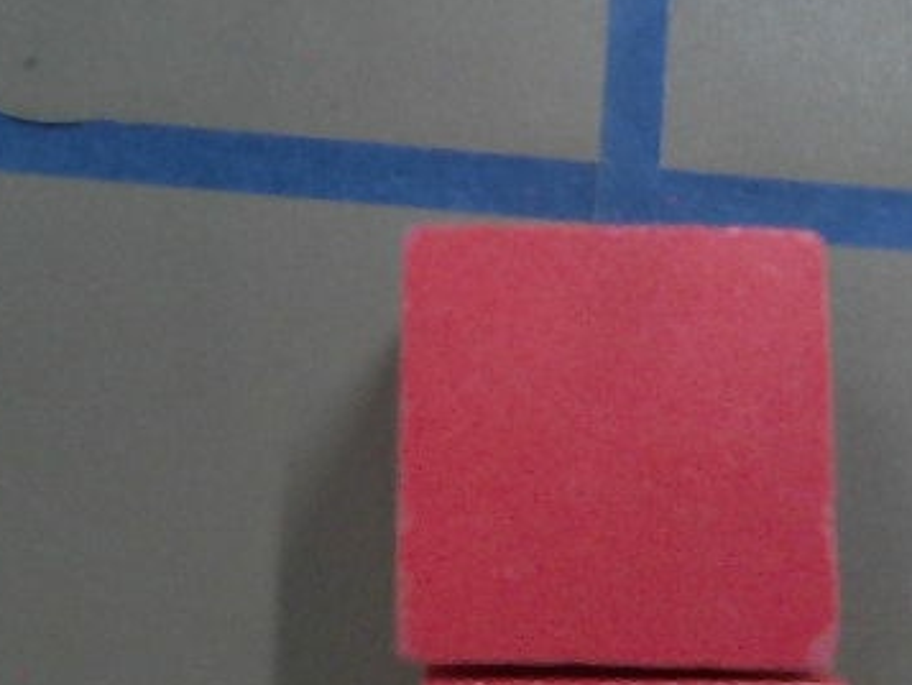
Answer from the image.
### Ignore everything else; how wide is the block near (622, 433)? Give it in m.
about 0.052 meters

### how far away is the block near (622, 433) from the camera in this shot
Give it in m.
about 0.142 meters

